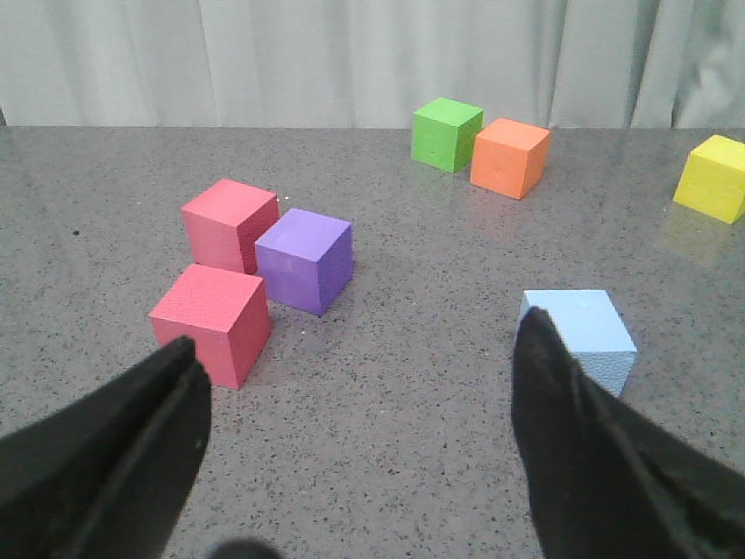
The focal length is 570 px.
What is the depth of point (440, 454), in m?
0.380
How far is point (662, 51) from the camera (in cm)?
70.7
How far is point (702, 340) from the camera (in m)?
0.460
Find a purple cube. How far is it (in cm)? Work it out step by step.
Location: (304, 255)
Endpoints: (288, 304), (318, 215)
Apparent size = sqrt((318 - 288)^2 + (304 - 215)^2) = 94 px
True size: about 8.1 cm
Depth = focal length * true size / apparent size = 570 * 8.1 / 94 = 49.1 cm
